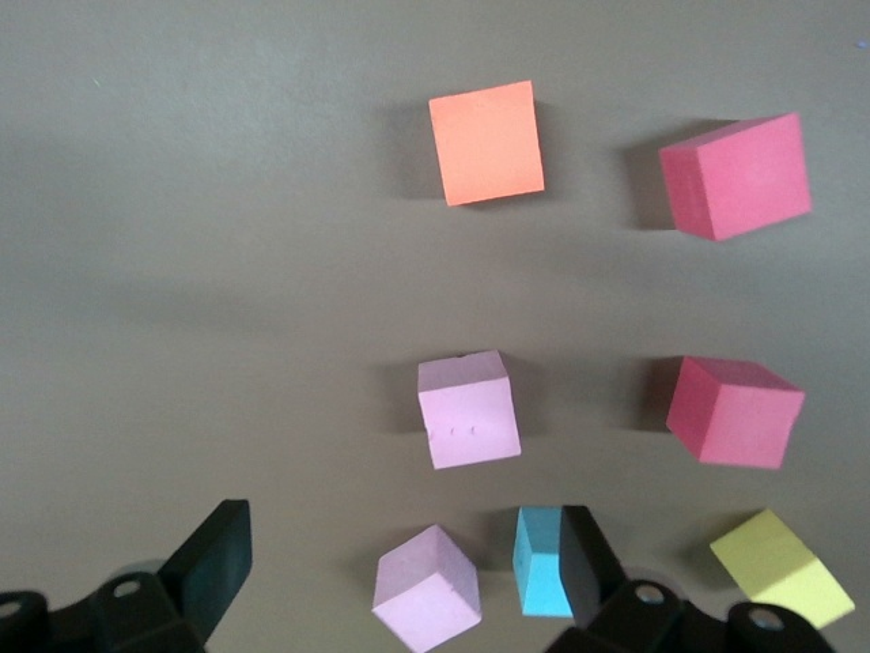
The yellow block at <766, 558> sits 39 cm from the gripper's fingertips.
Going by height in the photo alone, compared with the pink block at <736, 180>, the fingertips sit lower.
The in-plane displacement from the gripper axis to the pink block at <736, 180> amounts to 19 cm to the right and 14 cm up.
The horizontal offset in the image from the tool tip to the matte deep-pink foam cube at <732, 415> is 21 cm to the right.
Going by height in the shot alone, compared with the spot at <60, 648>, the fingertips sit higher.
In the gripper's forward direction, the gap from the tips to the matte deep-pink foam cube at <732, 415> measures 20 cm.
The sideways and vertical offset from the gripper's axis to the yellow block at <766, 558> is 27 cm to the right and 14 cm down.
